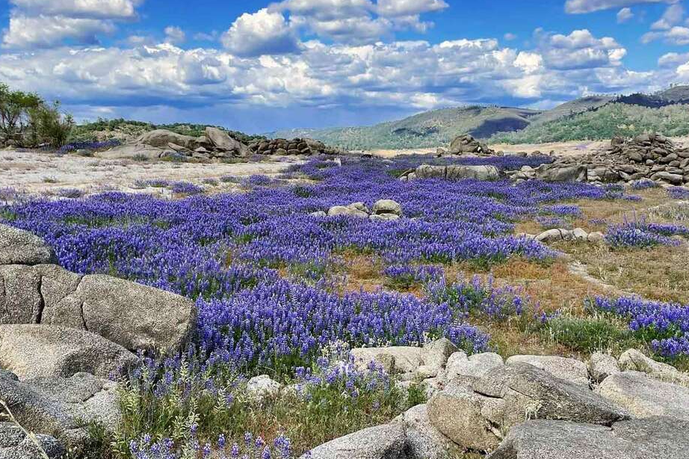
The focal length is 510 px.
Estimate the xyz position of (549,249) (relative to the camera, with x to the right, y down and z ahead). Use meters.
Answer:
(4.82, 0.46, 12.45)

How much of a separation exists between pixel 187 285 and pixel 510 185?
2320 centimetres

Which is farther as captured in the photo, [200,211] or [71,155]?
[71,155]

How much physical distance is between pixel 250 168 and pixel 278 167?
2066mm

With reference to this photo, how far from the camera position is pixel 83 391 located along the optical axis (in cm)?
379

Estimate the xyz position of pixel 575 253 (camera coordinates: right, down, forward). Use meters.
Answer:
(5.53, 0.58, 12.73)

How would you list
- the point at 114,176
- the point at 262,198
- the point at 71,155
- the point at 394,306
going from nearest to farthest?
the point at 394,306, the point at 262,198, the point at 114,176, the point at 71,155

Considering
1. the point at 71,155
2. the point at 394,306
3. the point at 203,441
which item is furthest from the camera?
the point at 71,155

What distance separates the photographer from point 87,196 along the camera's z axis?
675 inches

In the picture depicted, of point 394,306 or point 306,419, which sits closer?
point 306,419

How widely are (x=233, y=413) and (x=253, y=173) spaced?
27444 millimetres

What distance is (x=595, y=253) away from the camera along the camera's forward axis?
12719mm

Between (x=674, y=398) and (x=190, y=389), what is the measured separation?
3.88 m

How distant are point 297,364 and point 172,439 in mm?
2069

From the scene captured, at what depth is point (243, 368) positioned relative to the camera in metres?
5.32

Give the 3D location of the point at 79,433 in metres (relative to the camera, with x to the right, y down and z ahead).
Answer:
(-1.77, 1.37, 3.30)

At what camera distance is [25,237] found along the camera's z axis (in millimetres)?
5270

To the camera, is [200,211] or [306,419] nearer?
[306,419]

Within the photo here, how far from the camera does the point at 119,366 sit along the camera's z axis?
14.4 feet

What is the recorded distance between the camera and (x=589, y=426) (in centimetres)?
336

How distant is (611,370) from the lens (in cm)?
528

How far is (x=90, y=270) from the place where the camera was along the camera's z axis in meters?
7.97

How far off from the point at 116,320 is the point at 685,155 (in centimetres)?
3855
